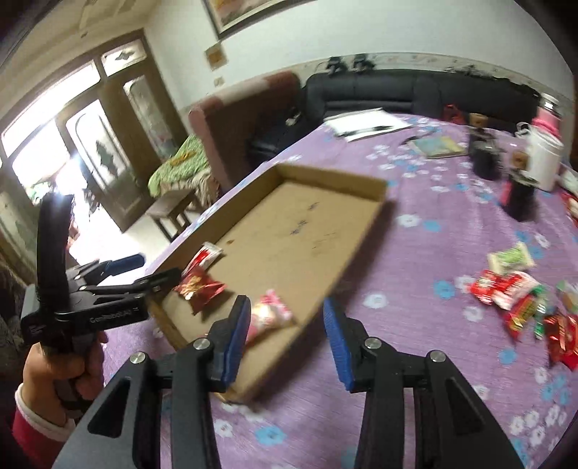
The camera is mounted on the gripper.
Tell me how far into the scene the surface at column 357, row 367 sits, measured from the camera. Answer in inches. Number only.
2.7
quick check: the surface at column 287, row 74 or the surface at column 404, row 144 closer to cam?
surface at column 404, row 144
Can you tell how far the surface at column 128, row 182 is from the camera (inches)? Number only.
91.4
